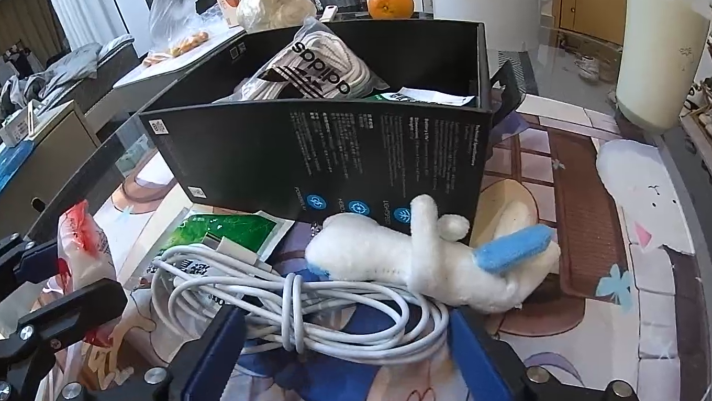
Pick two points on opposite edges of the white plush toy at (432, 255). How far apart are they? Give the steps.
Physical span ≈ 3.4 cm
Endpoints: (429, 297), (436, 205)
Apparent span = sqrt((436 - 429)^2 + (297 - 205)^2) = 92 px
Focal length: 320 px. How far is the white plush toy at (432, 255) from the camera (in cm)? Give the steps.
Distance = focal length * physical span / apparent span = 320 * 3.4 / 92 = 11.8 cm
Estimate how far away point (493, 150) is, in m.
0.187
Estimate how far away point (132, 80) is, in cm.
91.3
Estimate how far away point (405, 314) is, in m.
0.117
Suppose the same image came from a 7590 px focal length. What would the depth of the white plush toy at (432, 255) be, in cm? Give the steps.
Distance = focal length * physical span / apparent span = 7590 * 3.4 / 92 = 280.5 cm
